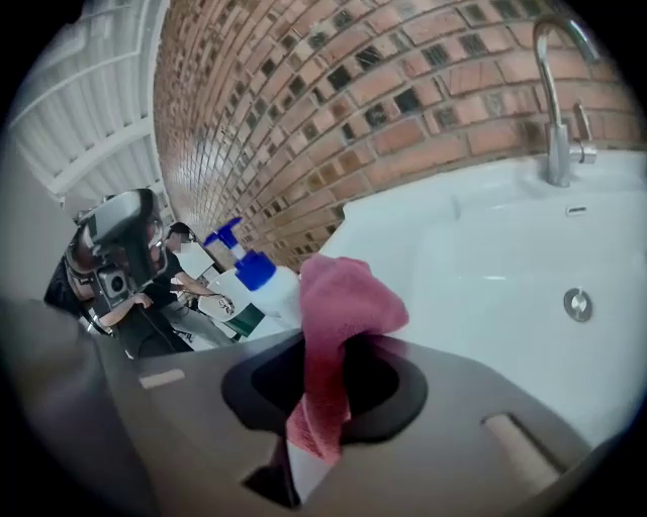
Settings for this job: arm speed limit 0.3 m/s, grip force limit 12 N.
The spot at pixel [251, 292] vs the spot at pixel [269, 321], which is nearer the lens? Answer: spot at pixel [251, 292]
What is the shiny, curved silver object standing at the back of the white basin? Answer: It is a faucet.
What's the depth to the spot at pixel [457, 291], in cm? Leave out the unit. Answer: 15.2
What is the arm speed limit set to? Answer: The arm speed limit is 0.3 m/s.
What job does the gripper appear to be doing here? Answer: It seems to be handling a pink cloth next to a sink, perhaps to wipe it.
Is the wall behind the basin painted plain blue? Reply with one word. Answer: No
